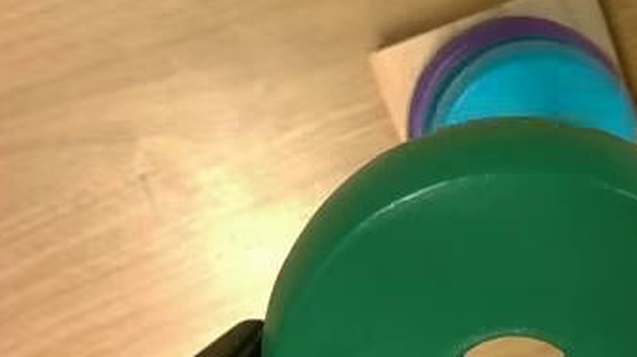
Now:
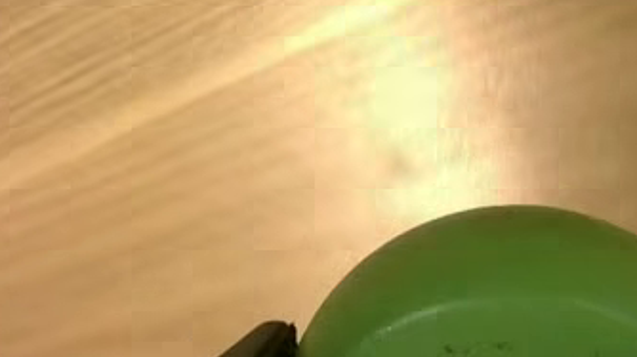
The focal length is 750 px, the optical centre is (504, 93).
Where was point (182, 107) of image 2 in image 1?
out of view
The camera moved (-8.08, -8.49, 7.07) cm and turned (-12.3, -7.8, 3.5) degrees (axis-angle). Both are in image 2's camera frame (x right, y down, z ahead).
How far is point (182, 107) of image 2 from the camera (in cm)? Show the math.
Match in image 1: out of view, so can't triangulate
Depth ≈ 22.1 cm
